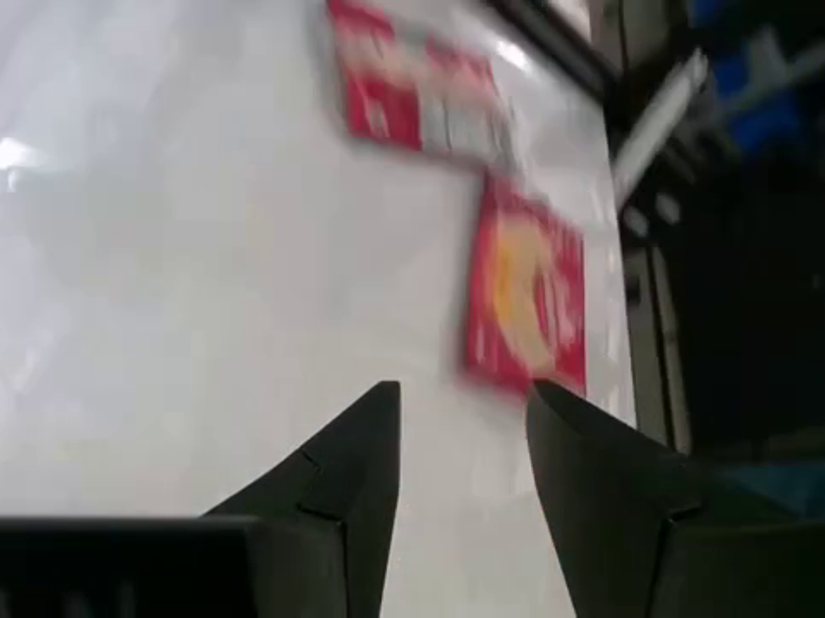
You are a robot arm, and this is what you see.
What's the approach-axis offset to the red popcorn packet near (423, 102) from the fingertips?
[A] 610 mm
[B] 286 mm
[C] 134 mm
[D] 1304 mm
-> [B] 286 mm
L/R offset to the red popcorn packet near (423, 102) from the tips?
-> 6 mm to the left
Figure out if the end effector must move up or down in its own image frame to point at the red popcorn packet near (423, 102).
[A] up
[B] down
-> [A] up
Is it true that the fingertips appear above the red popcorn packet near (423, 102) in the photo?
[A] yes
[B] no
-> [B] no
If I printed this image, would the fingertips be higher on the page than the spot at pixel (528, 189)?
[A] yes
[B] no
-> [B] no
